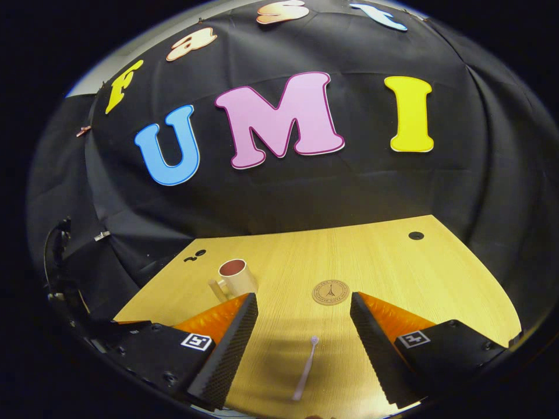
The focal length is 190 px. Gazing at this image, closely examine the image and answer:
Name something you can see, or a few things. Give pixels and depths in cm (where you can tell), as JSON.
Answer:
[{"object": "desktop", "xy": [417, 274], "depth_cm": 35.1}, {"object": "cup", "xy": [236, 277], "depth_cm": 40.7}, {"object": "white toothbrush", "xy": [307, 367]}, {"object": "coaster", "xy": [330, 291], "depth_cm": 40.1}]

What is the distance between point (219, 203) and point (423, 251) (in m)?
0.740

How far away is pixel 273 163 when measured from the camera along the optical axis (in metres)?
0.583

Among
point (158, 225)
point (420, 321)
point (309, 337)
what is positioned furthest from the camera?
point (158, 225)

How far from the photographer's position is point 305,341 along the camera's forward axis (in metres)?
0.277

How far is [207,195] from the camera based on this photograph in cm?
69.1

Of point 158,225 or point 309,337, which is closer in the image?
point 309,337

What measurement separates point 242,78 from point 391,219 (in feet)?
2.539

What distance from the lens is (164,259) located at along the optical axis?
85.1cm

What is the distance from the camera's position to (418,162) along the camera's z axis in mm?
495

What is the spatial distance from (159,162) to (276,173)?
46.3cm

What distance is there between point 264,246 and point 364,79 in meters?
0.752

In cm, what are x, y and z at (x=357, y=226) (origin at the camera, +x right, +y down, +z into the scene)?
(29.9, 7.4, 67.1)

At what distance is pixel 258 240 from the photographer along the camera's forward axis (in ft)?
2.463

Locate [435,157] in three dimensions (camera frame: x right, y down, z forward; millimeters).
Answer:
(542, -218, 466)

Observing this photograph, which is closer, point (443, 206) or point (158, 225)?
point (443, 206)

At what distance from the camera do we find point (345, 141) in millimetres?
516

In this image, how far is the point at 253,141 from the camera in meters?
0.545
